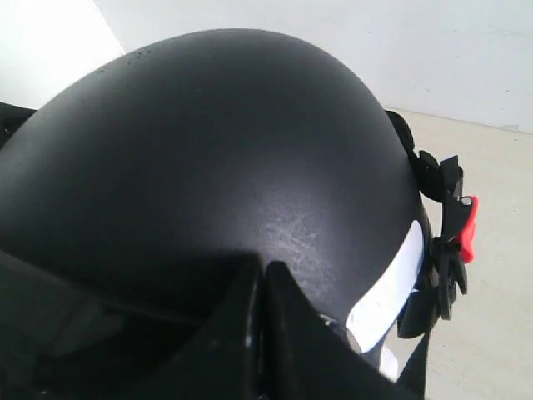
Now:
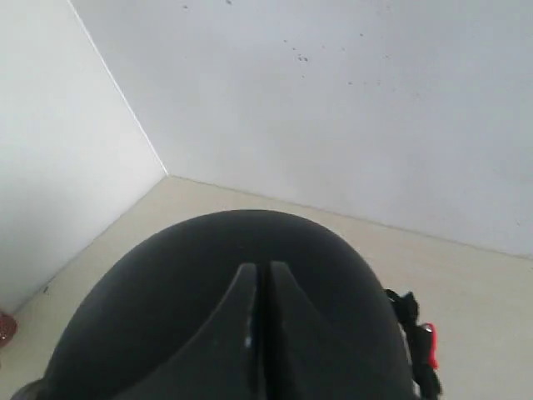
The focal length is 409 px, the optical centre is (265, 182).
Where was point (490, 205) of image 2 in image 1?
[497, 66]
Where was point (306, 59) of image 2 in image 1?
out of view
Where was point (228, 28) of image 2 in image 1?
out of view
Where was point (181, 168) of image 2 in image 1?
[147, 38]
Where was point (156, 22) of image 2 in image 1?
out of view
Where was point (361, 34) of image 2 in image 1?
out of view
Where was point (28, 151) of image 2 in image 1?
out of view
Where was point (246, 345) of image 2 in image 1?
on the gripper
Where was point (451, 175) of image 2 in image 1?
[460, 30]
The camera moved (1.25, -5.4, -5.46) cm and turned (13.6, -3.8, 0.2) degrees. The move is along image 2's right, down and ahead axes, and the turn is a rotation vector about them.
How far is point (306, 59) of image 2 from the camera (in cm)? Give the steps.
Same point in image 1: out of view, so can't triangulate
Depth ≈ 56.1 cm
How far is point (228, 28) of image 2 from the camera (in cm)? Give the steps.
Same point in image 1: out of view, so can't triangulate
Depth ≈ 59.6 cm
